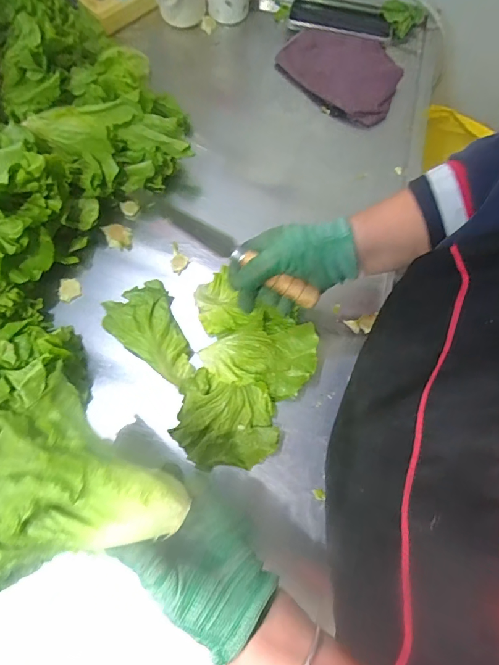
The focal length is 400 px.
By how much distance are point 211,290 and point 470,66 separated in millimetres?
608

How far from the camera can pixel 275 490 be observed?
421 millimetres

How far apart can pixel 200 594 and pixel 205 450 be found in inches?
6.15

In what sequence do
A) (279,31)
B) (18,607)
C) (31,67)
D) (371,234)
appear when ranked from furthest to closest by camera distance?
(279,31) > (31,67) > (18,607) > (371,234)

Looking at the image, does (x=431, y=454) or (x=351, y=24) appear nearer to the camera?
(x=431, y=454)

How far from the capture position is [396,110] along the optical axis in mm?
596

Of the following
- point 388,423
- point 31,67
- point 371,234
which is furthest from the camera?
point 31,67

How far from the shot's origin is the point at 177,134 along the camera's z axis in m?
0.514

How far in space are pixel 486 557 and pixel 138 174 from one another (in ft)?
1.624

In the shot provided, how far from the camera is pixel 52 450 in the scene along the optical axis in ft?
0.965

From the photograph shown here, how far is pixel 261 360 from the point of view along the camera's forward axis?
1.428 feet

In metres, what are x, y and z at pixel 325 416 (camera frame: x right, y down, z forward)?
(0.084, 0.094, 0.445)

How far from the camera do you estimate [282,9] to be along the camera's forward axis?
667 millimetres

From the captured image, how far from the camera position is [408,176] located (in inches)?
22.06

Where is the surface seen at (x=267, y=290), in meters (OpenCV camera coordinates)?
(0.018, -0.042, 0.399)

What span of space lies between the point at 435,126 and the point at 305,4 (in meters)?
0.309

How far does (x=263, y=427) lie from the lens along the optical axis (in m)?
0.427

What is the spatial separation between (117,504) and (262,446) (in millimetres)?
177

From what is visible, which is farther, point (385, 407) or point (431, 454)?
point (385, 407)

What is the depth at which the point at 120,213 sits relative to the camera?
53.0 cm

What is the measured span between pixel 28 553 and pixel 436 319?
310mm

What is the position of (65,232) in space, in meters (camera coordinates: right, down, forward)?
(-0.228, -0.124, 0.495)

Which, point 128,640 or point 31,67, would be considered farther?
point 31,67
